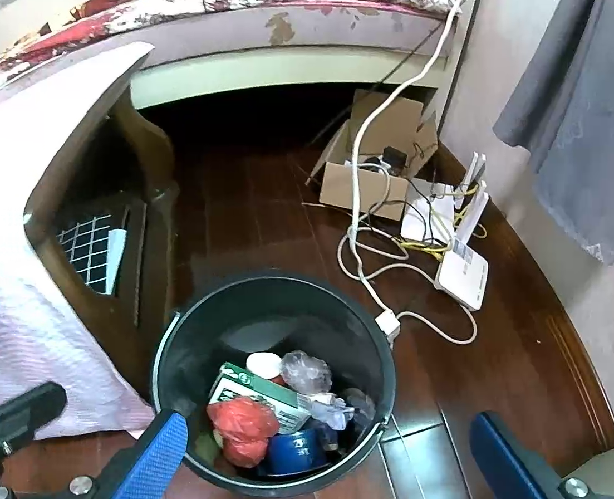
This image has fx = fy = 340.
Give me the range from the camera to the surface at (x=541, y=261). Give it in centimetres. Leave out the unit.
63.0

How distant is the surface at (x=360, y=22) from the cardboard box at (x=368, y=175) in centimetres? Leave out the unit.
37.4

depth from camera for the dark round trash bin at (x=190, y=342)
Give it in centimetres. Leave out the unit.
36.7

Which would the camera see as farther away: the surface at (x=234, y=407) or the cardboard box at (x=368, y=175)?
cardboard box at (x=368, y=175)

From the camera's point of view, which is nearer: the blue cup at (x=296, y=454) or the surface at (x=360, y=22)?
blue cup at (x=296, y=454)

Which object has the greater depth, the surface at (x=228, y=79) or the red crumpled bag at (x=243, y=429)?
surface at (x=228, y=79)

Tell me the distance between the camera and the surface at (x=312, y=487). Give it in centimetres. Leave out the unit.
23.1

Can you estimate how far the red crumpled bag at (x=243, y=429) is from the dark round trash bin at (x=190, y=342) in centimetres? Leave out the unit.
12.1

